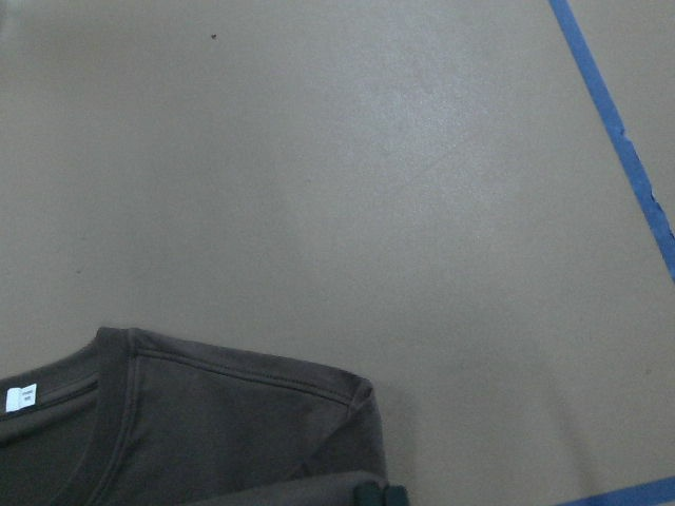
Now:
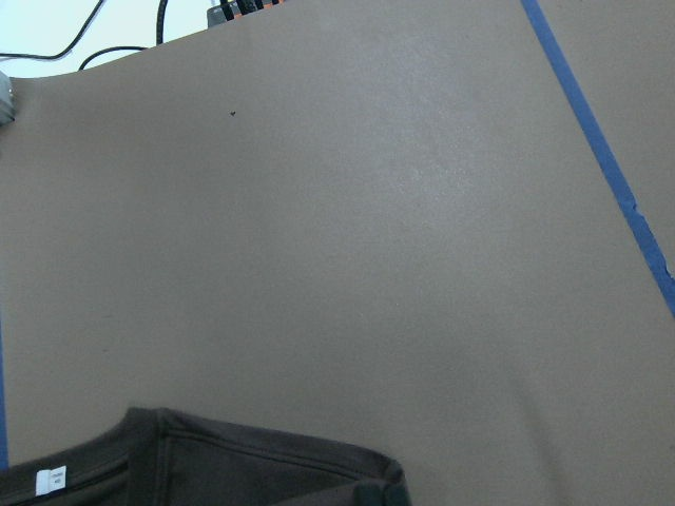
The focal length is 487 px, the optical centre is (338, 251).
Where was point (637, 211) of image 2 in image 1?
[625, 136]
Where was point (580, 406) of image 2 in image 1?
[556, 329]
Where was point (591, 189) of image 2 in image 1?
[578, 113]
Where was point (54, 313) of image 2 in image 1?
[27, 235]
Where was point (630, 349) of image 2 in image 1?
[610, 273]
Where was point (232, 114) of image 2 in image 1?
[213, 37]
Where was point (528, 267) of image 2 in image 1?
[510, 191]
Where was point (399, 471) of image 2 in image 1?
[369, 389]
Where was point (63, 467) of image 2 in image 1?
[34, 385]
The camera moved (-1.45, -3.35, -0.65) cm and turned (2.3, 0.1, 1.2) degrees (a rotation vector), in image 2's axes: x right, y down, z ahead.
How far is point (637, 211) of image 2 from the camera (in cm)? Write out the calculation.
Same point in image 1: (625, 136)
Lens distortion: small
Corrected for the turn = (625, 136) rotated by (-2.3, -0.1, -1.2) degrees = (619, 151)
Shift in y = 151 - 211 = -60 px
Pixels from centre = 151 - 251 = -100 px
Depth = (focal length * move down - pixels from centre * move ahead) / shift = (487 * (-3.35) - (-100) * (-0.65)) / (-60) = (-1631.45 - 65) / (-60) = -1696.45 / (-60) = 28.3 cm
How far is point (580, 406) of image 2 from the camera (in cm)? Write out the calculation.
Same point in image 1: (556, 329)
Lens distortion: small
Corrected for the turn = (556, 329) rotated by (-2.3, -0.1, -1.2) degrees = (558, 345)
Shift in y = 345 - 406 = -61 px
Pixels from centre = 345 - 251 = 94 px
Depth = (focal length * move down - pixels from centre * move ahead) / shift = (487 * (-3.35) - 94 * (-0.65)) / (-61) = (-1631.45 - (-61.1)) / (-61) = -1570.35 / (-61) = 25.7 cm
